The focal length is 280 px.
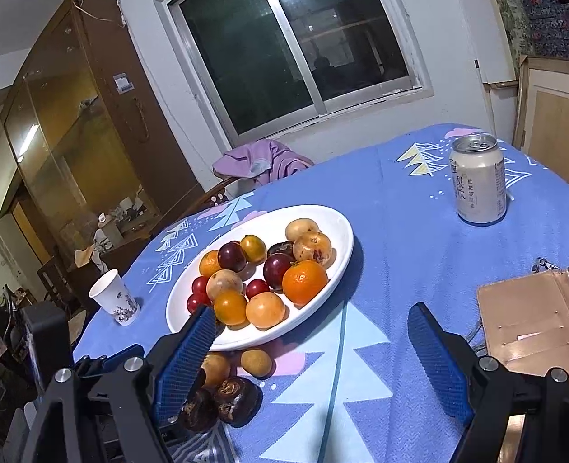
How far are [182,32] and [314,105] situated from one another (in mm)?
915

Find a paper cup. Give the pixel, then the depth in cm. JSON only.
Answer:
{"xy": [115, 297], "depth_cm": 39.7}

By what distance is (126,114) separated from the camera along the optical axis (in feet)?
3.62

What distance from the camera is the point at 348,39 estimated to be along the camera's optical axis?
45.32 inches

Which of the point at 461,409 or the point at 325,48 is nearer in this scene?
the point at 461,409

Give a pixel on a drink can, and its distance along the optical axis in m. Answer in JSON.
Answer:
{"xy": [478, 180], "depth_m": 0.229}

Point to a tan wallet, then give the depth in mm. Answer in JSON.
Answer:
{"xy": [533, 331], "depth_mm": 131}

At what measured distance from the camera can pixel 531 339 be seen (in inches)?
5.04

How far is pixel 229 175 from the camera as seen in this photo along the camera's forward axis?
1.24 metres

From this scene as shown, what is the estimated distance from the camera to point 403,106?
117.6cm

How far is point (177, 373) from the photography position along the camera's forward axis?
0.250 ft

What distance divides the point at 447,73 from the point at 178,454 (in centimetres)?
156.1

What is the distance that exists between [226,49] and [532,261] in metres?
1.64

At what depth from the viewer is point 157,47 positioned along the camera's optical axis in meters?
1.19

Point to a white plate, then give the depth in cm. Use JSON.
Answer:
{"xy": [338, 223], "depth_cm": 33.8}

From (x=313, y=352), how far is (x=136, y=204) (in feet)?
5.51

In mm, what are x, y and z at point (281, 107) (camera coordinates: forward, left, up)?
(1444, 28, 689)

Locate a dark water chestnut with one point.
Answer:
(237, 399)

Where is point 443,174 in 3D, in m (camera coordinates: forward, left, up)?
(0.372, -0.243, 0.089)

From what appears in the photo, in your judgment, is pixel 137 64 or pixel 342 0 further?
pixel 137 64

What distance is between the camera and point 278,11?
1109mm

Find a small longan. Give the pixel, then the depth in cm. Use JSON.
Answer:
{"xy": [256, 361], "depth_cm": 22.3}
